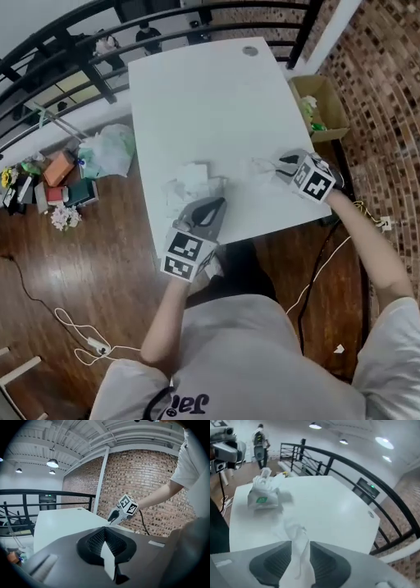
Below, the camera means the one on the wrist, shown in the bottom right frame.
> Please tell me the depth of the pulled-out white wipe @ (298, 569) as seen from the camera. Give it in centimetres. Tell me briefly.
Somewhere near 13 cm.
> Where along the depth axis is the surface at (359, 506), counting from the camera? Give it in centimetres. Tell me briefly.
Around 45 cm.
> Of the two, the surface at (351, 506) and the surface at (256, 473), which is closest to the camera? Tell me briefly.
The surface at (351, 506) is closest.
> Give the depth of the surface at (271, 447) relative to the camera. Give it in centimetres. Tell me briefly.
It's roughly 282 cm from the lens.
